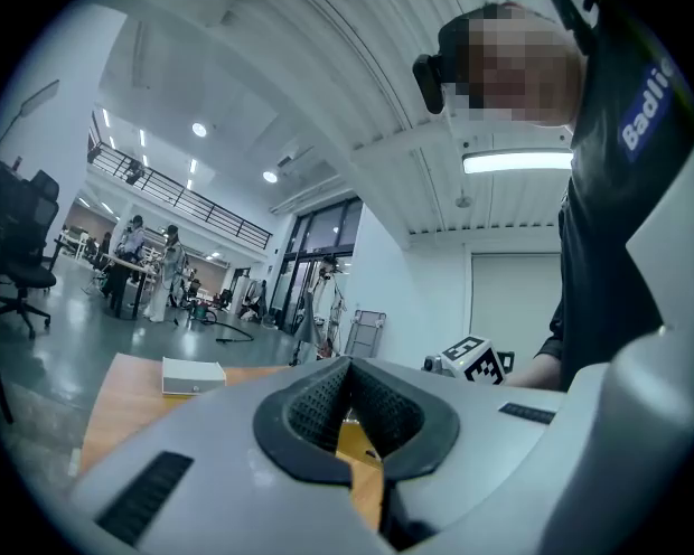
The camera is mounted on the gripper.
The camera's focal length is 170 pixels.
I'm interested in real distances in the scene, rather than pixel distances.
The distance from the spot at pixel column 322, row 188 to the spot at pixel column 269, row 312 is 4.39 metres.
The spot at pixel column 419, row 361 appears at a camera distance of 2.51 metres.
Of the spot at pixel column 269, row 312 and the spot at pixel column 215, row 350, the one farther from the camera is the spot at pixel column 269, row 312.
The z-distance from the camera to the spot at pixel column 212, row 265 is 5.11 metres.
The camera sees the spot at pixel column 322, row 188 at a depth of 4.69 metres.
The depth of the spot at pixel column 402, row 216 is 2.76 metres.
